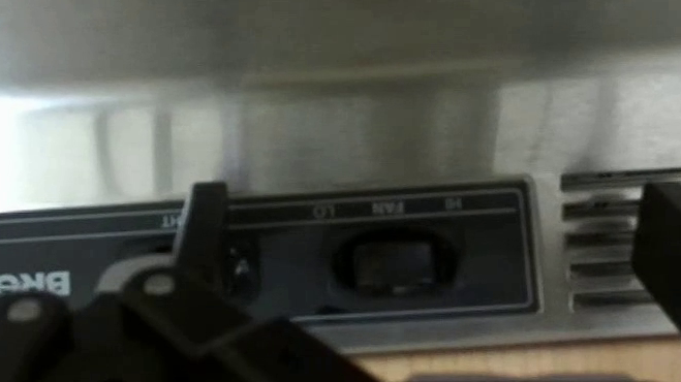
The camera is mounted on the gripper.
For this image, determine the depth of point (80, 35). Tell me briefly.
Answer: Somewhere near 149 mm.
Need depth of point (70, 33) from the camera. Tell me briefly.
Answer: Looks like 148 mm.
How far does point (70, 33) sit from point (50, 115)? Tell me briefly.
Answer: ~29 mm
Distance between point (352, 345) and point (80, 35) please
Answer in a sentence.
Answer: They're about 90 mm apart.
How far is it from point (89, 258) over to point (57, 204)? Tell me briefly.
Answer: Estimated: 14 mm.
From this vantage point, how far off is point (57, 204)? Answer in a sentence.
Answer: The camera is 170 mm from point (57, 204).
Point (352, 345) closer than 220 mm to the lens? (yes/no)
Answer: yes
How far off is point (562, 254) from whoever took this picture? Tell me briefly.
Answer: Approximately 175 mm.
